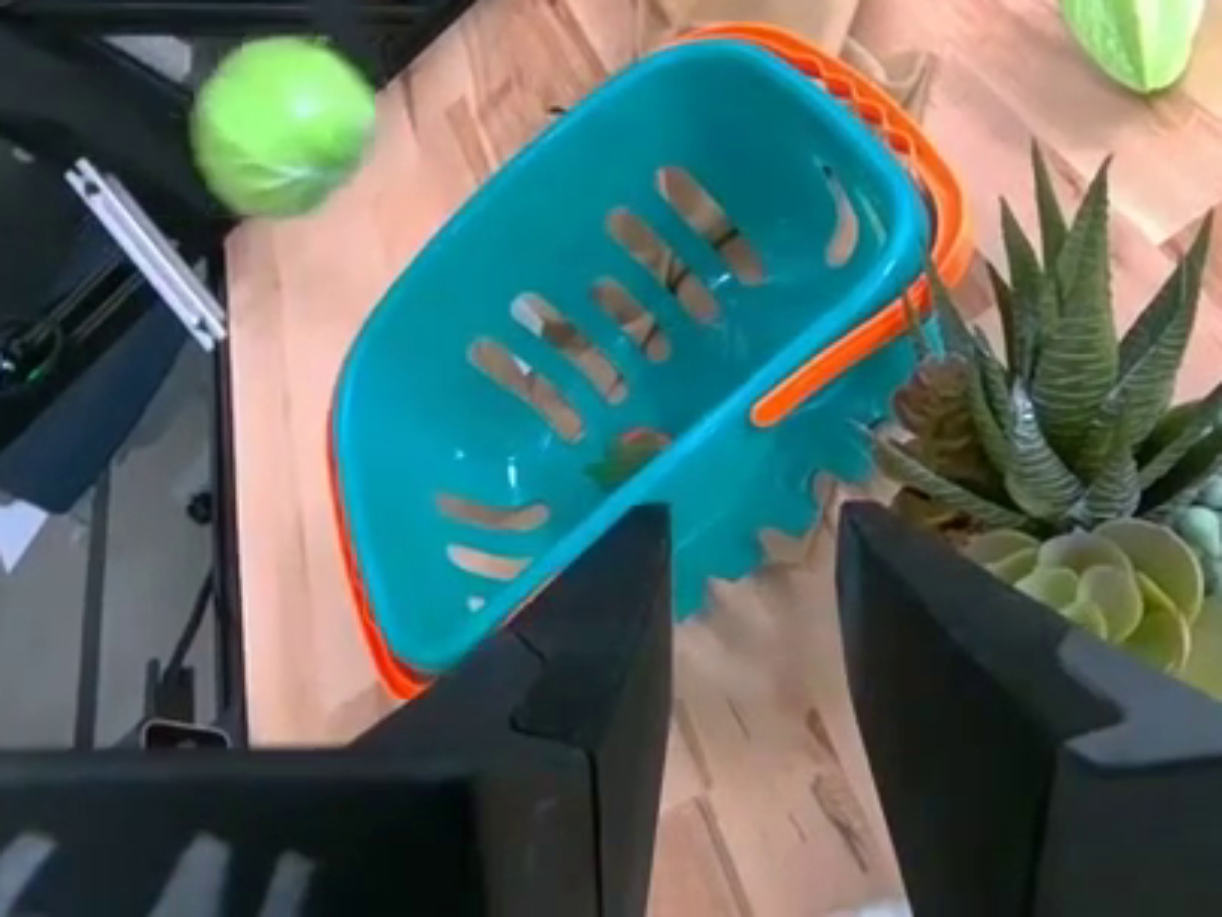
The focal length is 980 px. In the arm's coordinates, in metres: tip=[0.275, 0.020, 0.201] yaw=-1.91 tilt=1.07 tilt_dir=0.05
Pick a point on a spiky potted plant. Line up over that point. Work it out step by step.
Spiky potted plant: at (1093, 479)
Spot straight below the gripper: (1171, 817)
Error right in the image ≈ 0.016 m (measured in the arm's xy plane; from this camera angle, the point appears left of the landing spot)
Error up in the image ≈ 0.056 m
Image right, in the arm's axes = (cos(yaw), sin(yaw)) = (cos(-1.91), sin(-1.91)) = (-0.333, -0.943)
Image up, in the arm's axes = (-sin(yaw), cos(yaw)) = (0.943, -0.333)
Move = error right × image right + error up × image up = 0.016 × (-0.333, -0.943) + 0.056 × (0.943, -0.333) = (0.047, -0.034) m
New position = tip + move = (0.275, 0.020) + (0.047, -0.034) = (0.322, -0.014) m
Length of the move = √(0.047² + (-0.034)²) = 0.058 m
Already lined up (within 0.02 m)? 0.058 ≥ 0.02, so no
